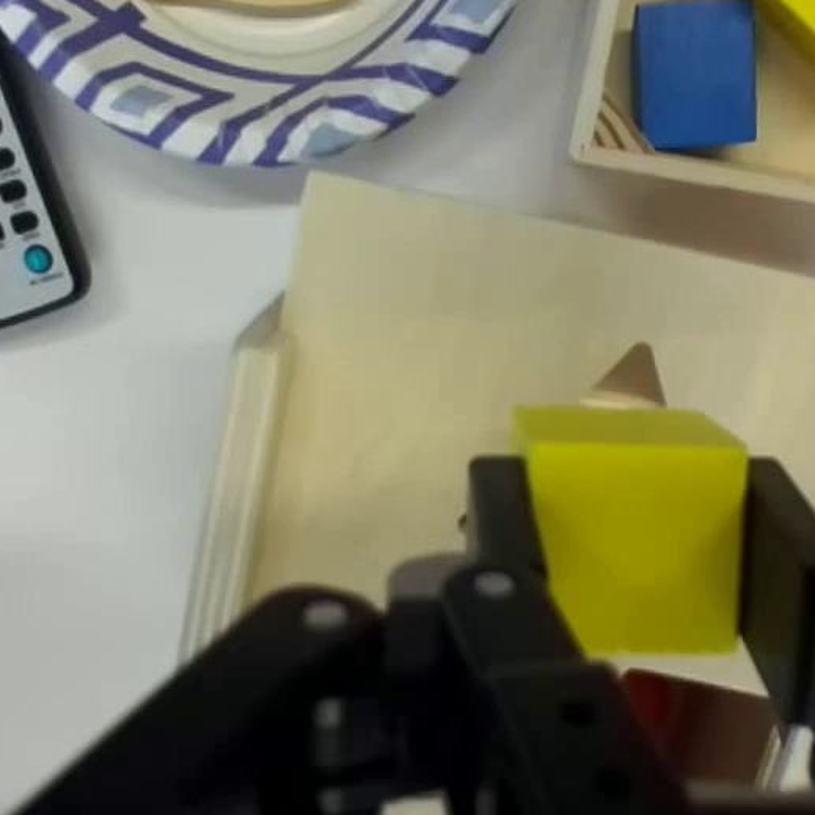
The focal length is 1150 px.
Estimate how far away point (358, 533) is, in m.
0.210
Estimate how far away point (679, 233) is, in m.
0.319
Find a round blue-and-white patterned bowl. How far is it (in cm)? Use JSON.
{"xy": [239, 105], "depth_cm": 29.1}
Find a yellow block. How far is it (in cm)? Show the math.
Location: (636, 470)
Opposite edges: (632, 410), (632, 652)
Apparent size = 652 - 410 = 242 px
Actual size ≈ 3.4 cm
Depth = focal length · actual size / apparent size = 1150 · 3.4 / 242 = 16.2 cm
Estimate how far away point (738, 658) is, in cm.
21.6
